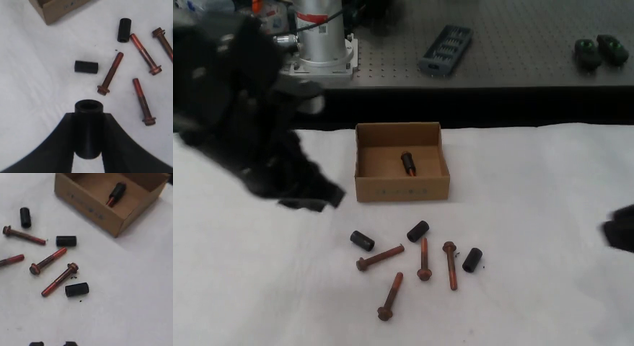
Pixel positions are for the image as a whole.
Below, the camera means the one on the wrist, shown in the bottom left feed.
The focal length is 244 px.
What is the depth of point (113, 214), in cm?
40.0
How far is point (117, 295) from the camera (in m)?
0.392
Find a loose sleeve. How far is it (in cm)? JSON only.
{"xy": [76, 289], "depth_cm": 38.0}
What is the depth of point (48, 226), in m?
0.440
